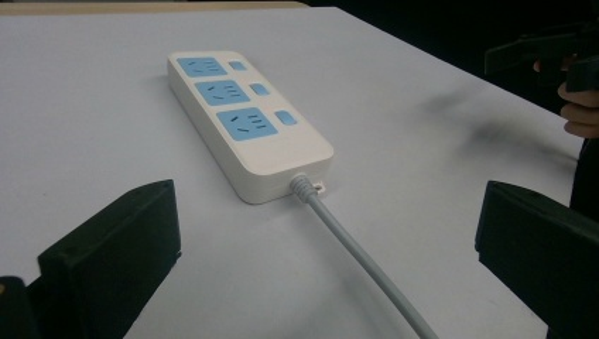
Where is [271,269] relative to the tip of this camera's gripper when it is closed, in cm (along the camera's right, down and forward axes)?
(-2.5, 4.8, 5.5)

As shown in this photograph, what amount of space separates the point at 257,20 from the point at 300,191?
0.374 metres

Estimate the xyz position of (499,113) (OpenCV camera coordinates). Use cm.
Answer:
(28.2, -7.7, 42.4)

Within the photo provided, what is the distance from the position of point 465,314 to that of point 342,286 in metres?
0.074

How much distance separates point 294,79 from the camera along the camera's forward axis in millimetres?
348

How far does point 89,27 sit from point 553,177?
52.2 centimetres

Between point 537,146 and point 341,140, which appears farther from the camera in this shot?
point 537,146

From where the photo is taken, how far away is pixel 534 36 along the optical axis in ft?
1.009

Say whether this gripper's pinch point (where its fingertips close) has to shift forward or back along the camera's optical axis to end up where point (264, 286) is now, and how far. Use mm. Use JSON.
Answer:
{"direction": "forward", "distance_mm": 46}

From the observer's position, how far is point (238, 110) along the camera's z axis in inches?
8.80

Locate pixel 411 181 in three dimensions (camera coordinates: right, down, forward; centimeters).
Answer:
(9.6, 1.1, 25.7)

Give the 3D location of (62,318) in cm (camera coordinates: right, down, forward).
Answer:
(-4.2, 2.7, 5.4)

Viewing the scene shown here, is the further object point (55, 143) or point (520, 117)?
point (520, 117)

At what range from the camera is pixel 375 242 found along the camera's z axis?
198 mm

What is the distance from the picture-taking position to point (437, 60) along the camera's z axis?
0.546 meters

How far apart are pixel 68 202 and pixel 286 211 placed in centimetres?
12.3

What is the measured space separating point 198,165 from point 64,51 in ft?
0.629

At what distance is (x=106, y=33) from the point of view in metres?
0.326

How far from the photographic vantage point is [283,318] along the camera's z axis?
0.488 feet

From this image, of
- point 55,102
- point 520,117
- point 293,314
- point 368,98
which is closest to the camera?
point 293,314

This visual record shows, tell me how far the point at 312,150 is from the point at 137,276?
6.00 inches

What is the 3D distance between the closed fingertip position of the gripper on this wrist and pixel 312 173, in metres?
0.096

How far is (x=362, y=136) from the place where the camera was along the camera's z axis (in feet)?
0.960

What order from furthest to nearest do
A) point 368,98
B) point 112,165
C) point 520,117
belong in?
point 520,117
point 368,98
point 112,165

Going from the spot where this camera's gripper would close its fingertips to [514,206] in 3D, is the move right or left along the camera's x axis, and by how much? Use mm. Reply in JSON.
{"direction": "right", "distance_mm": 42}

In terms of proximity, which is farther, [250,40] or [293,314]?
[250,40]

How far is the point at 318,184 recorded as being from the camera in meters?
0.220
